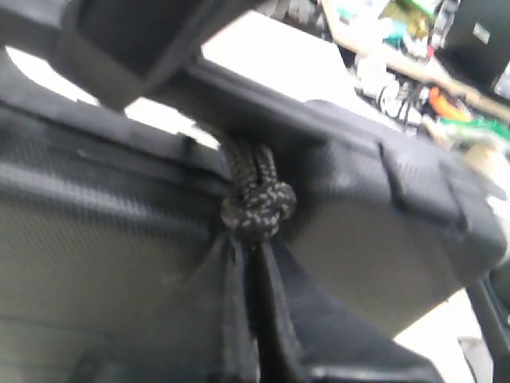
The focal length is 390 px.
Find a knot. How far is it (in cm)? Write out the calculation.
Location: (253, 219)
Endpoints: (251, 189), (270, 236)
Apparent size = √((270 − 251)² + (236 − 189)²) = 51 px
Actual size ≈ 1.4 cm
Depth = focal length × actual size / apparent size = 390 × 1.4 / 51 = 10.7 cm
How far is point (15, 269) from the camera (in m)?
0.13
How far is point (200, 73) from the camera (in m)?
0.11
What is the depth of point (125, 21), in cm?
8.7
